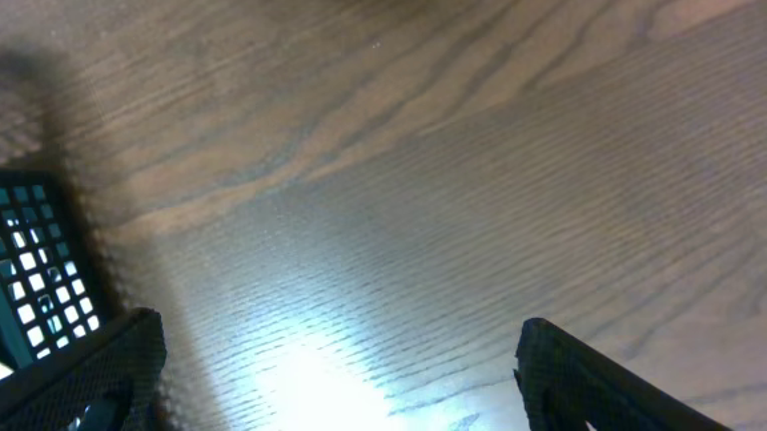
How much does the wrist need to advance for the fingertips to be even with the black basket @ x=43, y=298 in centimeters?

10.9

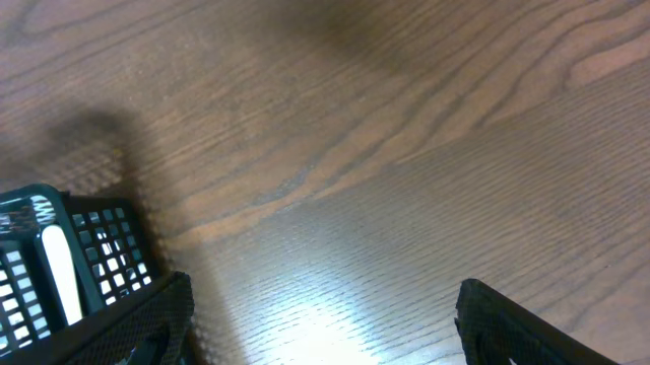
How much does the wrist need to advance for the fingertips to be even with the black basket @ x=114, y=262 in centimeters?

12.0

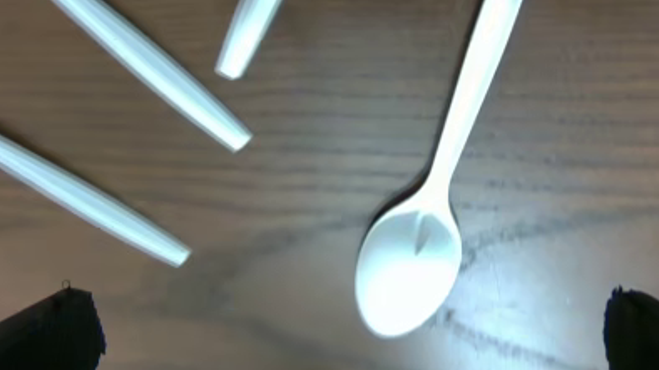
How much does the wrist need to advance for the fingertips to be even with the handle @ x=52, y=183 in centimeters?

11.4

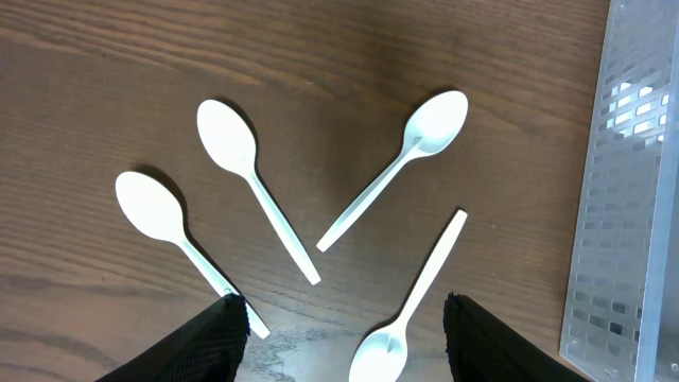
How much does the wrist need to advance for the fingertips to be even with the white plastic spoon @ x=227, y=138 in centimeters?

19.4

